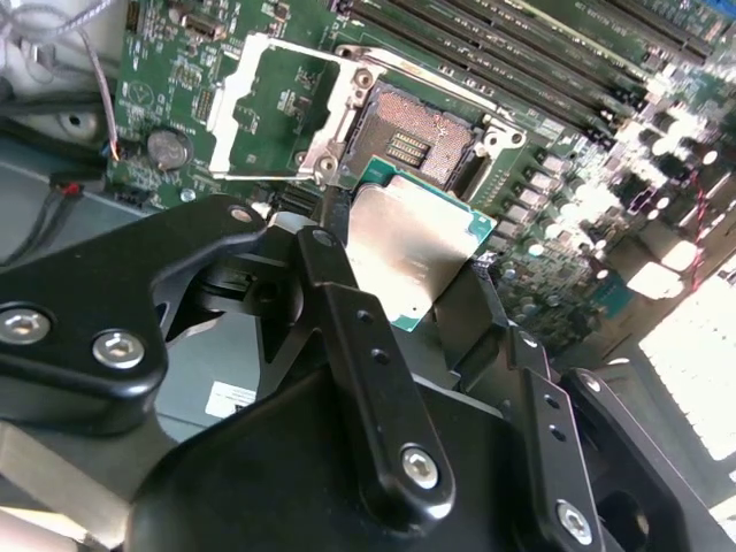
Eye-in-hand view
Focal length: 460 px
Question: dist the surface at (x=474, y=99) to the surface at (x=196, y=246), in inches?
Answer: 6.9 in

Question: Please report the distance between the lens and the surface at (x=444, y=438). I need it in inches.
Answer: 3.0 in

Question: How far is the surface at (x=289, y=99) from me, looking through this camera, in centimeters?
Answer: 22.2 cm

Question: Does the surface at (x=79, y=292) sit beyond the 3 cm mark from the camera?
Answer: yes

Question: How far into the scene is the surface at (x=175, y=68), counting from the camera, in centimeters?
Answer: 21.5 cm

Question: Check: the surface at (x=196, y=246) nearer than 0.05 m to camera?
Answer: no

